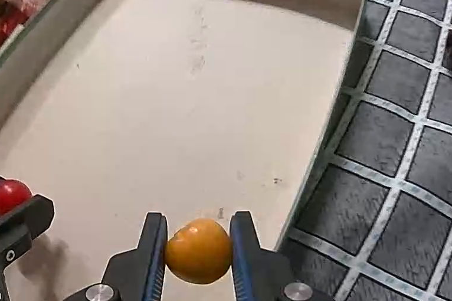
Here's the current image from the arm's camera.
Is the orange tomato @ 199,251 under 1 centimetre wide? No.
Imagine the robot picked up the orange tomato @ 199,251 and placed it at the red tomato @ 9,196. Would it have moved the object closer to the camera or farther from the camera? Farther.
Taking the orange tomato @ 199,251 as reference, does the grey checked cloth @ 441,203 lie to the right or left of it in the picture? Right.
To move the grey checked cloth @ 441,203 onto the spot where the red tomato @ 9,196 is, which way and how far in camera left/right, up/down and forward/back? Left: 20.8 centimetres, then up: 0.4 centimetres, then forward: 1.2 centimetres.
